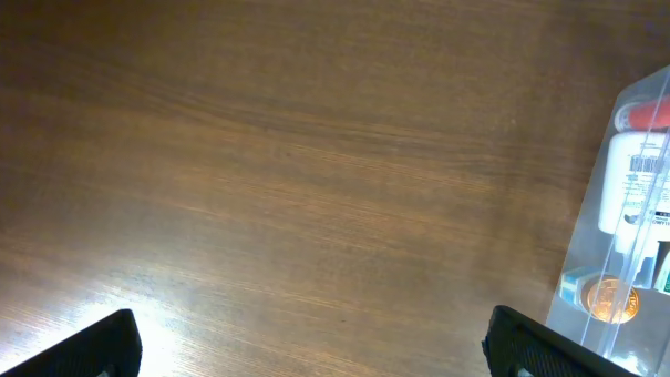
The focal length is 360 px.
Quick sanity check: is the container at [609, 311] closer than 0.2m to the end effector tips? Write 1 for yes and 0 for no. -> 0
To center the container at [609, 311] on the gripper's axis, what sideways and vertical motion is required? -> 0.256m right, then 0.152m down
